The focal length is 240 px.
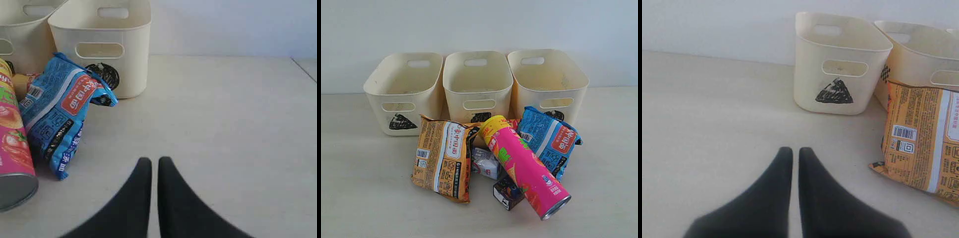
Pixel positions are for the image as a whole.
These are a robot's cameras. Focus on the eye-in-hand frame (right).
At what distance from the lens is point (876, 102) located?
0.531 meters

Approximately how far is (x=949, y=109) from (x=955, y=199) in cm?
11.0

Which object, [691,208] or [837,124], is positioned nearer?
[691,208]

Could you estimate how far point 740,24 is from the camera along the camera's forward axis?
59.3 cm

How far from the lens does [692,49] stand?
0.622m

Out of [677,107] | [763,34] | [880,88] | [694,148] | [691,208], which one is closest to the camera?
[691,208]

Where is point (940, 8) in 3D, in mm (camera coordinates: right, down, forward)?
(348, -244, 607)

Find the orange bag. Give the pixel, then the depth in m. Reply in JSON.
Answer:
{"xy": [922, 143], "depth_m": 0.309}

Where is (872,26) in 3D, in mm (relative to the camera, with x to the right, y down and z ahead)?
(165, -185, 557)

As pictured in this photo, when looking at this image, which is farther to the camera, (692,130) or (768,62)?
(768,62)

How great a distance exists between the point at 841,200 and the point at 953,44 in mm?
614

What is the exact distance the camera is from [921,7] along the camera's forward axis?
60.3cm

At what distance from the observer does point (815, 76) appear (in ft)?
1.404

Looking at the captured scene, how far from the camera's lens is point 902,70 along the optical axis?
44.9 cm

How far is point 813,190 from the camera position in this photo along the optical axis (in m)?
0.074

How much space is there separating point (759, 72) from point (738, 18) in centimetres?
13.4

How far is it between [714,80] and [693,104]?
0.100m

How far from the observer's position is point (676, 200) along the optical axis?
0.945ft
